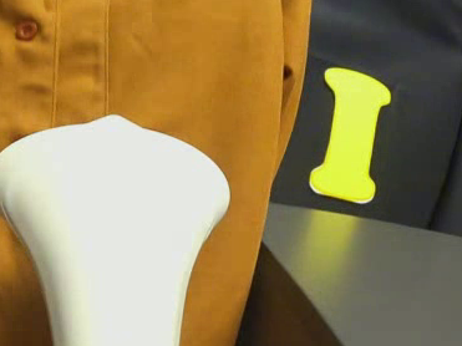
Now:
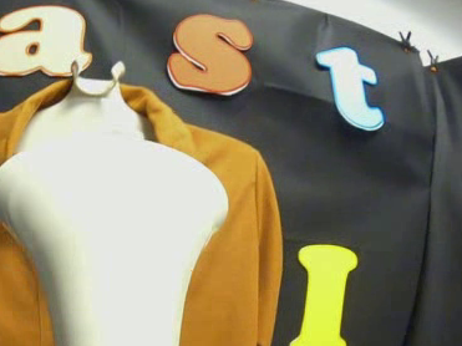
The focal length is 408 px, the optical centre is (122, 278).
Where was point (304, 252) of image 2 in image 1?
[331, 73]
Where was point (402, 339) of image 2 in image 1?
[434, 207]
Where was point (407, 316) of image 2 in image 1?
[441, 182]
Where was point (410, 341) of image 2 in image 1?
[442, 212]
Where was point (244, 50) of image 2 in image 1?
out of view
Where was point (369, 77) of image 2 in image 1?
out of view
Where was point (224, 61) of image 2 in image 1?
out of view
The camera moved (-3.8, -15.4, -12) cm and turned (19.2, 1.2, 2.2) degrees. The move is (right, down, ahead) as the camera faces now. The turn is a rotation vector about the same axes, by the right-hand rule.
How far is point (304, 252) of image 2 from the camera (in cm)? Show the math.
Same point in image 1: (331, 73)
Lens distortion: too large to triangulate
Depth ≈ 85.8 cm
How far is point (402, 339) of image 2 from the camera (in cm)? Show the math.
Same point in image 1: (434, 207)
Lens distortion: too large to triangulate
Depth ≈ 92.0 cm
